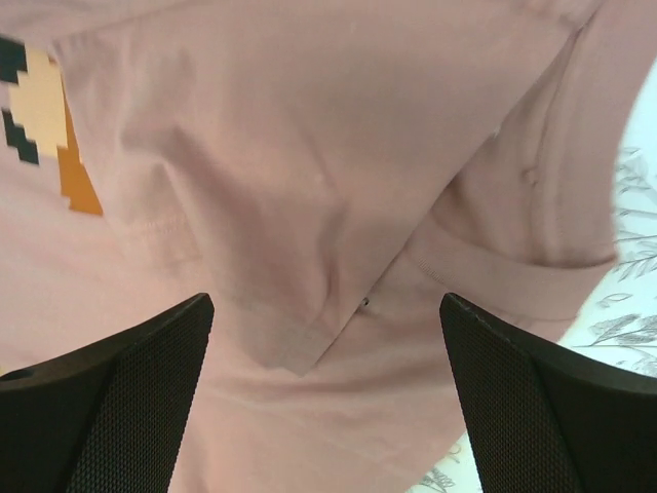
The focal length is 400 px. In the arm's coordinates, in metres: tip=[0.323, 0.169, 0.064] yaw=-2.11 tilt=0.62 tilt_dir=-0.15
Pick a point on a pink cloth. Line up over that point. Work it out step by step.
Pink cloth: pixel (298, 159)
Going straight down, the gripper lands at: (354, 259)
Gap right in the image ~ -0.026 m
Gap up in the image ~ 0.047 m
Image right, in the arm's axes = (cos(yaw), sin(yaw)) = (cos(-2.11), sin(-2.11)) = (-0.513, -0.858)
Image up, in the arm's axes = (-sin(yaw), cos(yaw)) = (0.858, -0.513)
Move = gap right * image right + gap up * image up = -0.026 * (-0.513, -0.858) + 0.047 * (0.858, -0.513) = (0.054, -0.002) m
Goal = tip + move = (0.323, 0.169) + (0.054, -0.002) = (0.377, 0.167) m
Distance to move = sqrt(0.054**2 + (-0.002)**2) = 0.054 m
Already lined up (within 0.02 m)? 0.054 >= 0.02, so no
